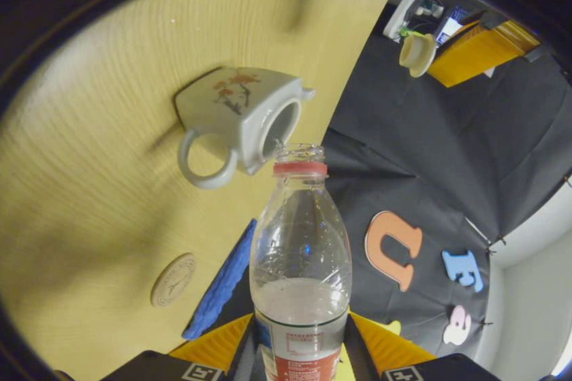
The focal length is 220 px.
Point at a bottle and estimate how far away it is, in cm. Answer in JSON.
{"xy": [299, 256], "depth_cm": 10.2}
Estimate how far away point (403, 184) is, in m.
0.92
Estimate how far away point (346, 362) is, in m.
0.50
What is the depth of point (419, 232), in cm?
83.4
